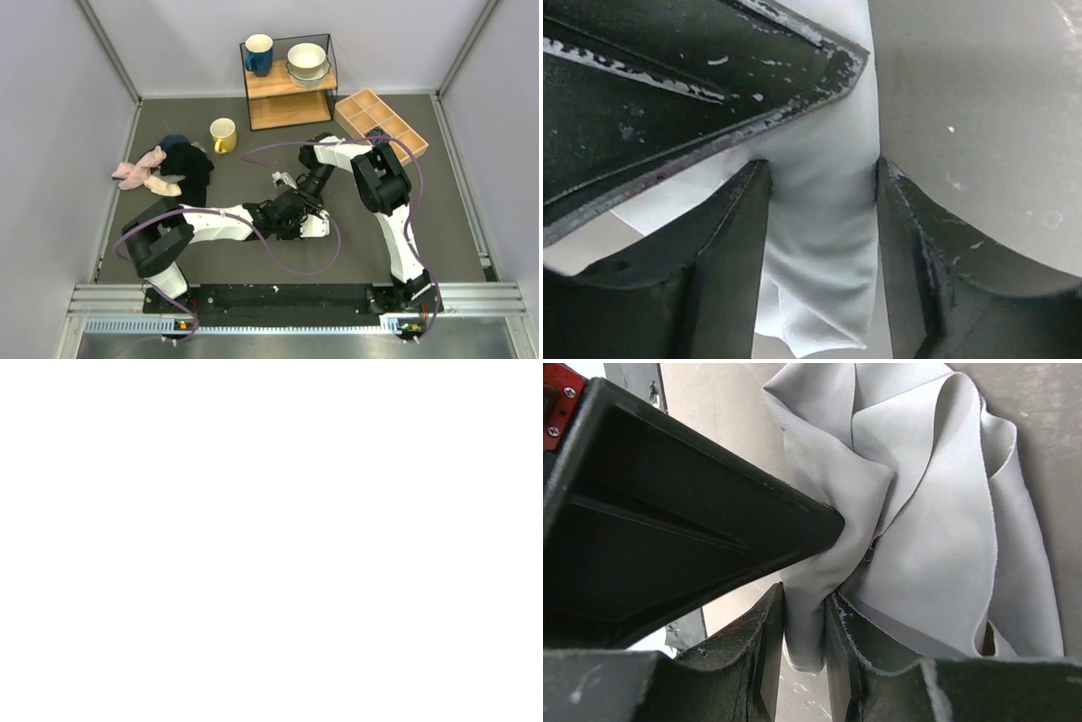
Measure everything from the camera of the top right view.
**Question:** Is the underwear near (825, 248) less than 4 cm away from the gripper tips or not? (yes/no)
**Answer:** Yes

